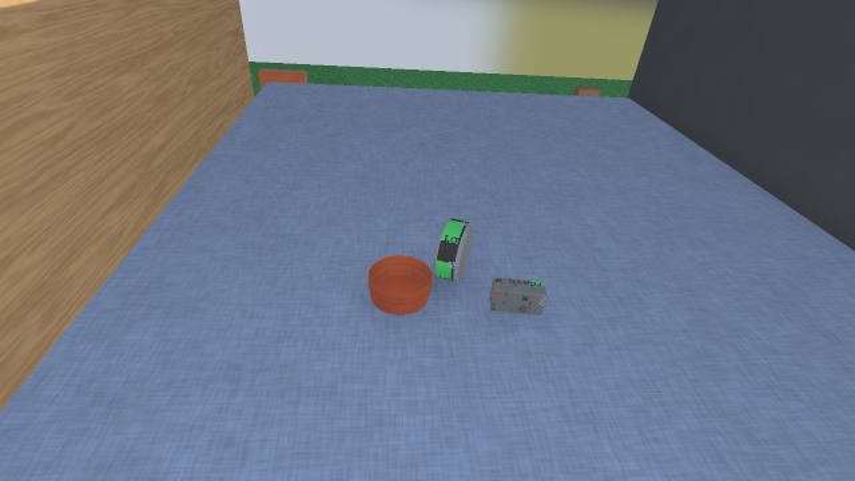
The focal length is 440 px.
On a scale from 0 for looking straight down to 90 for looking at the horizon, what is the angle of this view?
56 deg.
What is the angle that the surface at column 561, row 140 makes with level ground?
0 deg.
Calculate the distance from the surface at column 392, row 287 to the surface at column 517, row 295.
0.168 m.
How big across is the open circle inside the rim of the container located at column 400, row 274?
0.082 m.
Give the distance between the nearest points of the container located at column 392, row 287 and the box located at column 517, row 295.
0.080 m.
